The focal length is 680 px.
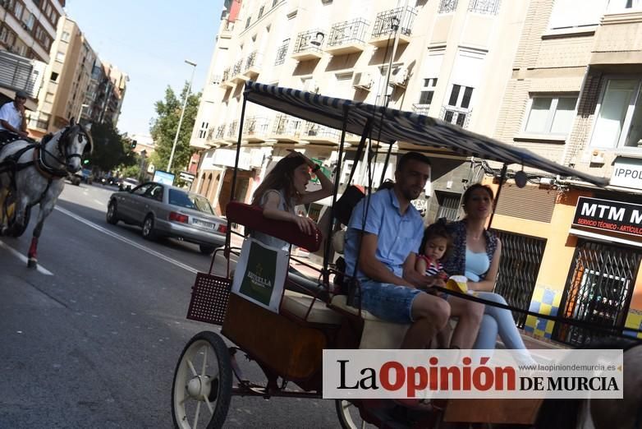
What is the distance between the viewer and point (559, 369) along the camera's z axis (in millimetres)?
3066

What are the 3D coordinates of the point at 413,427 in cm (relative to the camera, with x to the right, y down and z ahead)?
(48, 110, 351)

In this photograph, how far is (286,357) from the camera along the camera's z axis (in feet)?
12.8

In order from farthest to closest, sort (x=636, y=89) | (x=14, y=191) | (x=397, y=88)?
(x=397, y=88) > (x=636, y=89) > (x=14, y=191)

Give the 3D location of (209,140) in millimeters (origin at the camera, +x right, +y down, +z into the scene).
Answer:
(-8267, -5460, 50688)

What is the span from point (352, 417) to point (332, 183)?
189 centimetres

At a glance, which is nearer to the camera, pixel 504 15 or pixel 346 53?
pixel 504 15

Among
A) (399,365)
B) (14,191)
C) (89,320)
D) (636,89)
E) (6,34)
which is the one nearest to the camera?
(399,365)

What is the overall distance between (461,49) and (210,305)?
2087cm

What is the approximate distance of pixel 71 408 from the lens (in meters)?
4.34

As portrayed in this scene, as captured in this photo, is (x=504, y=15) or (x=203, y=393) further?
(x=504, y=15)

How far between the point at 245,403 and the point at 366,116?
8.15 ft

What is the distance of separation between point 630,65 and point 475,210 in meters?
14.8

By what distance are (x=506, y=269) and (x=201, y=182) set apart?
1497 inches

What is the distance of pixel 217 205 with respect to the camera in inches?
1746

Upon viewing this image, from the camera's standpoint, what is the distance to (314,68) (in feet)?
112

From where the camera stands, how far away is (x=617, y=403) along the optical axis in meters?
2.68

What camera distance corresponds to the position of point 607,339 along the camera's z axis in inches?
120

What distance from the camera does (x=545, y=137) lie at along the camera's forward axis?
19.6m

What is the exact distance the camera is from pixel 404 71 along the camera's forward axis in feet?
86.9

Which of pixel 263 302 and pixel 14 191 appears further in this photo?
pixel 14 191

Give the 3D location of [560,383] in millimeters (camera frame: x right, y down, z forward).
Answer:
(1046, 738, 2982)

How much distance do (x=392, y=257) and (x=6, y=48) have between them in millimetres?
58491
